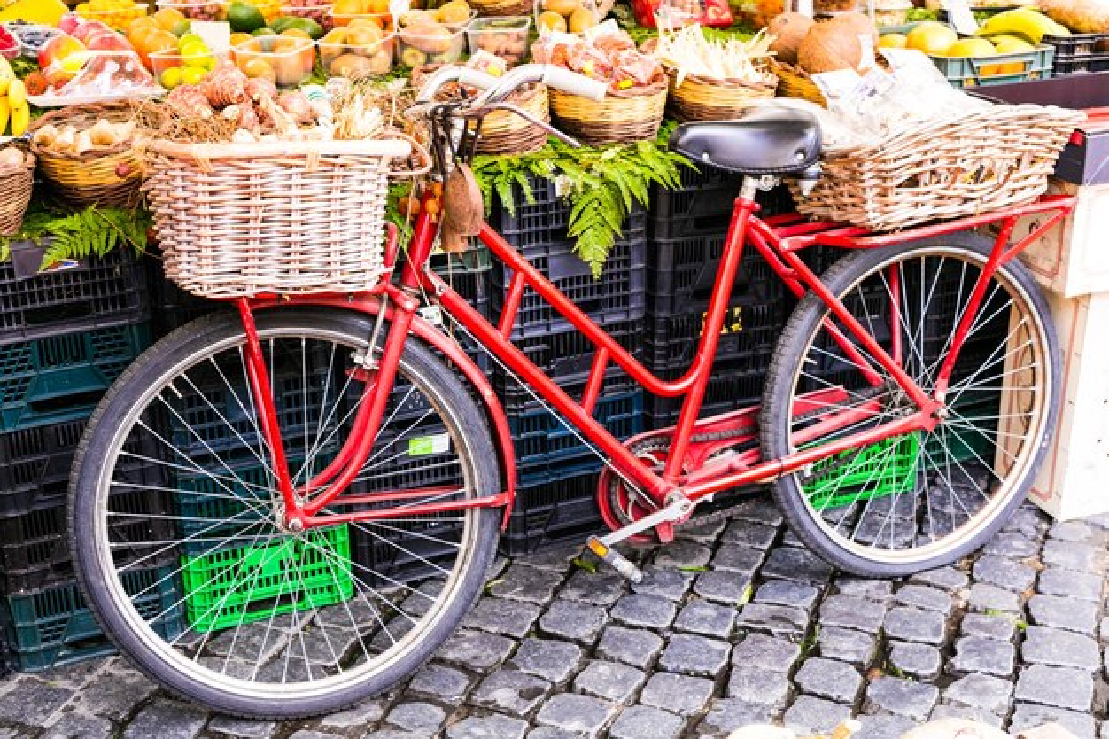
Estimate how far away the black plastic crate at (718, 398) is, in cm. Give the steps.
Opposite edges: (645, 406), (765, 376)
True span ≈ 38.9 cm
Span in the image = √((765 − 645)² + (406 − 376)²) = 124 px
Focal length ≈ 1480 px
Distance from the camera = focal length × true span ÷ span in the image = 1480 × 38.9 ÷ 124 = 464.3 cm
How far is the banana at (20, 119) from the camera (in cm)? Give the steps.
Opposite edges: (17, 98), (17, 136)
True span ≈ 10.1 cm
Span in the image = 136 − 98 = 38 px
Distance from the camera = focal length × true span ÷ span in the image = 1480 × 10.1 ÷ 38 = 393.4 cm
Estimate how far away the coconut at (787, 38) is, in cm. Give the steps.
Opposite edges: (799, 13), (778, 60)
True span ≈ 16.8 cm
Span in the image = √((799 − 778)² + (60 − 13)²) = 51 px
Distance from the camera = focal length × true span ÷ span in the image = 1480 × 16.8 ÷ 51 = 487.5 cm
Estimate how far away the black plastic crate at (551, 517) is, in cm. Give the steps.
Opposite edges: (501, 541), (601, 521)
True span ≈ 31.9 cm
Span in the image = √((601 − 501)² + (541 − 521)²) = 102 px
Distance from the camera = focal length × true span ÷ span in the image = 1480 × 31.9 ÷ 102 = 462.9 cm
